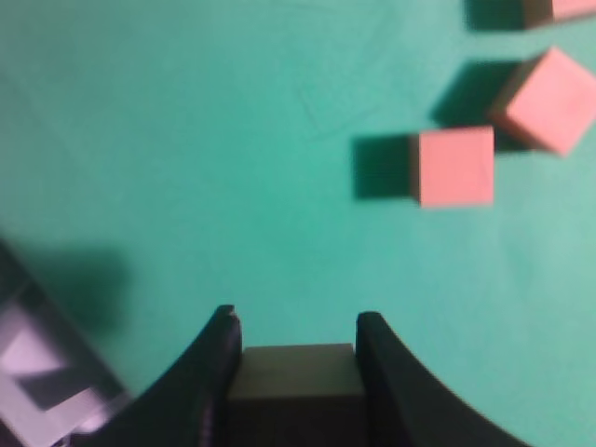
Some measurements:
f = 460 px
Taking pixel [562, 119] as the reference, pixel [489, 367] is farther away by 4.9 cm.
Taking pixel [227, 422] as the reference, pixel [427, 267] is farther away by 14.1 cm.
The distance from the camera to pixel [583, 248] is 22.5 cm.
The real-world distance between pixel [227, 422] and pixel [583, 248] is approximately 20.4 cm.
The distance from the camera to pixel [372, 305] comes out to 23.8 cm.
The depth of pixel [254, 53] is 22.4 cm.
